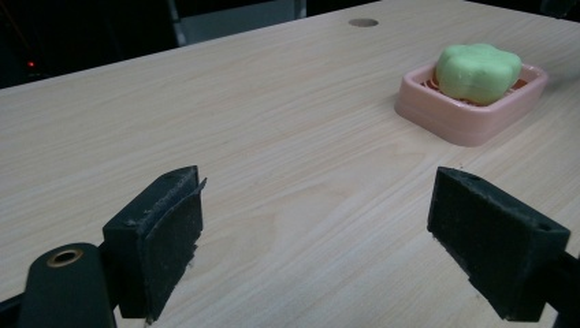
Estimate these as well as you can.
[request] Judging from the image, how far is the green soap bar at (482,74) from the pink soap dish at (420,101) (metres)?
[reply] 0.051
